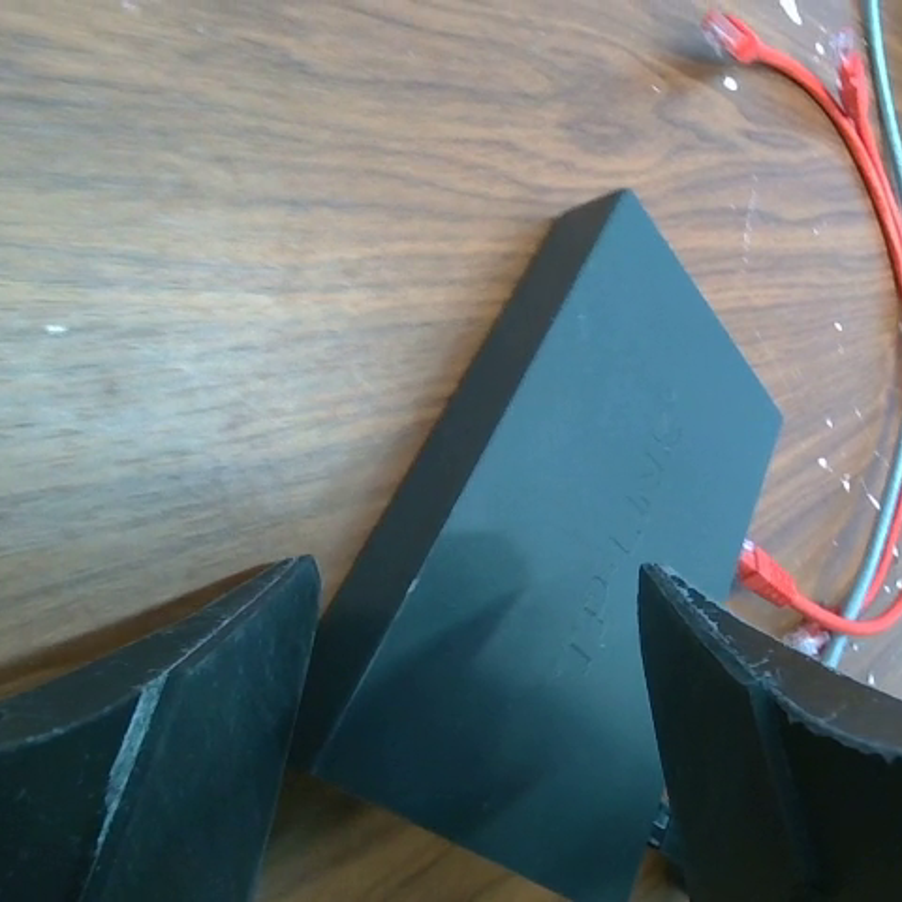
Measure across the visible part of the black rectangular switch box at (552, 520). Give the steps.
Real span ~ 15.7 cm
Edge pixels: (449, 839), (649, 221)
Span in pixels = sqrt((649 - 449)**2 + (839 - 221)**2) = 650 px
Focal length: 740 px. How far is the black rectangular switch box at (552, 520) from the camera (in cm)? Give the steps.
Depth = focal length * real span / span in pixels = 740 * 15.7 / 650 = 17.9 cm
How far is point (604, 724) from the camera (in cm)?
17.4
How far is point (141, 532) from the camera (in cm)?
13.2
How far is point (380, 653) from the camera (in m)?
0.14
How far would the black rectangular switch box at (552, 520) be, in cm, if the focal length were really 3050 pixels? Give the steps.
Depth = focal length * real span / span in pixels = 3050 * 15.7 / 650 = 73.7 cm
